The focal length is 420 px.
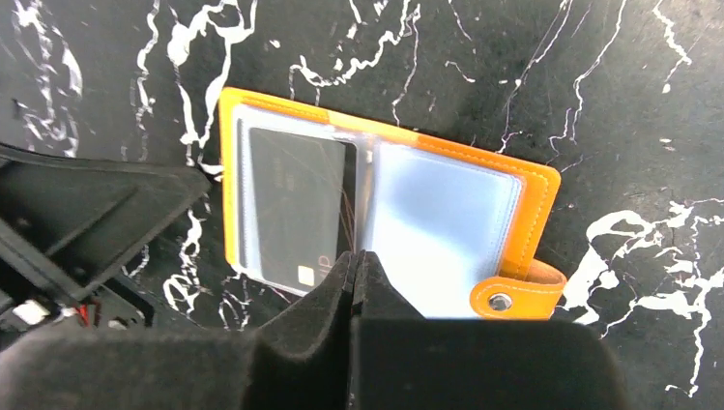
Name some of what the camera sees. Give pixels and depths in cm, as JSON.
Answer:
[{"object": "dark grey credit card", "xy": [292, 212], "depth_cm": 20.7}]

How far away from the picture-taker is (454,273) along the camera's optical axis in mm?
184

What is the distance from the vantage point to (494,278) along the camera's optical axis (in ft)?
0.560

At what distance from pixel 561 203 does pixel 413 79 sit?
78mm

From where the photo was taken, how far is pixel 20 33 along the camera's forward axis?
0.847 ft

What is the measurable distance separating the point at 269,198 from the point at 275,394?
0.570 ft

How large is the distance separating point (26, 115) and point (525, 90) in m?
0.316

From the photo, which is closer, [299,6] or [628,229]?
[628,229]

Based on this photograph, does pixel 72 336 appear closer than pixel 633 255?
Yes

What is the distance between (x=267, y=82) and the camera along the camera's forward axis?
0.200 m

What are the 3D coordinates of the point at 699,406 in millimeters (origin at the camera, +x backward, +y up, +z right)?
(-172, -87, 145)

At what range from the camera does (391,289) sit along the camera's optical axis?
10.3cm

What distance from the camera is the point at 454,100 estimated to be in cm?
16.6

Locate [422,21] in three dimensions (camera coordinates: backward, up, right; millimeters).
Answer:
(-160, 70, 23)

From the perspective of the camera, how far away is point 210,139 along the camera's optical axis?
228 millimetres

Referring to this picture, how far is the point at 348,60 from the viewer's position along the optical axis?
17.9 cm

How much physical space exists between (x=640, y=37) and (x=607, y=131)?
0.104ft

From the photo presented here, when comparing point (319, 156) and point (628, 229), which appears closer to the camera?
point (628, 229)
